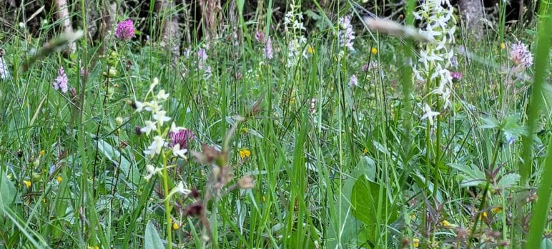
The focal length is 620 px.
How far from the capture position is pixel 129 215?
1303 mm

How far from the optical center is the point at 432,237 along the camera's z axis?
1.09 metres

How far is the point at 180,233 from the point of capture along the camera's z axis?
96 centimetres

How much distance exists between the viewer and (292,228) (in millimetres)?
1202

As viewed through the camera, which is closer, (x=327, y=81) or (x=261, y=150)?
(x=261, y=150)

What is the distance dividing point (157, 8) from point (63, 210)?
4.87 meters

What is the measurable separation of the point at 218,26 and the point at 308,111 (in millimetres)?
1956

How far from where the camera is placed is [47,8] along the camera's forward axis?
5.79 m

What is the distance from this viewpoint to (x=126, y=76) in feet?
6.92

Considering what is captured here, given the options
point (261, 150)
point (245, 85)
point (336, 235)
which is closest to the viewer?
point (336, 235)

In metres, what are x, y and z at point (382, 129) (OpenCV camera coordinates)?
(0.26, 0.01, 1.55)

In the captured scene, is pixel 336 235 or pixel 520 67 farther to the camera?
pixel 520 67

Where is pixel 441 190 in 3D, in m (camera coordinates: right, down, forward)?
(0.42, 0.17, 1.60)

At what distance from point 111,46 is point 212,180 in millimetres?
1345

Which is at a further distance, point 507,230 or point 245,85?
point 245,85

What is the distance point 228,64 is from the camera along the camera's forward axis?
2744 mm

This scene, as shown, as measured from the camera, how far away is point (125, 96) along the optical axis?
2552 millimetres

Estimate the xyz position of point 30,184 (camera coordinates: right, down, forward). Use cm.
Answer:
(-56, 14, 140)

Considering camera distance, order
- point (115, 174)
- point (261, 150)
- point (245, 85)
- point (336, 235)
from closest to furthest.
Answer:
point (336, 235)
point (261, 150)
point (115, 174)
point (245, 85)

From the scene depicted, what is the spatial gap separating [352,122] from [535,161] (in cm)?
51

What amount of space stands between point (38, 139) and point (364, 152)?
967 mm

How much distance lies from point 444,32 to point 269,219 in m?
0.64

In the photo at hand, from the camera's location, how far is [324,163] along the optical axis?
4.10ft
